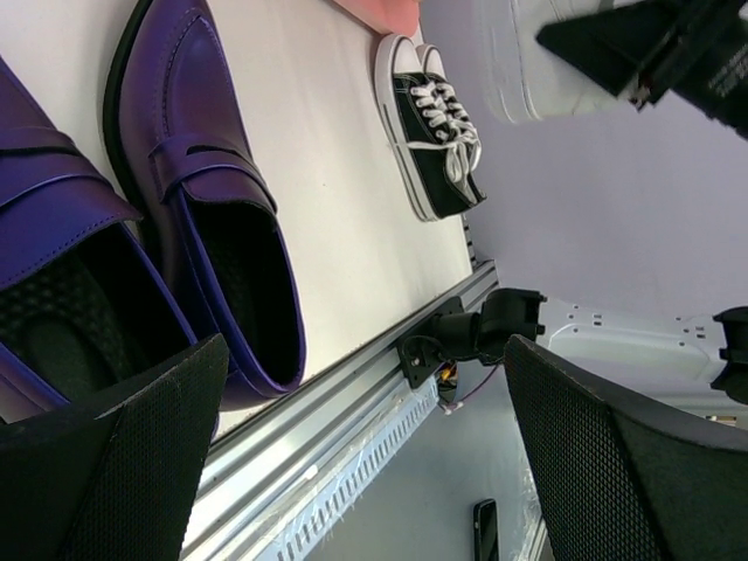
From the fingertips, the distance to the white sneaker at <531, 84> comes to 304 millimeters.
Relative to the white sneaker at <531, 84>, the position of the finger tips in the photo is lower.
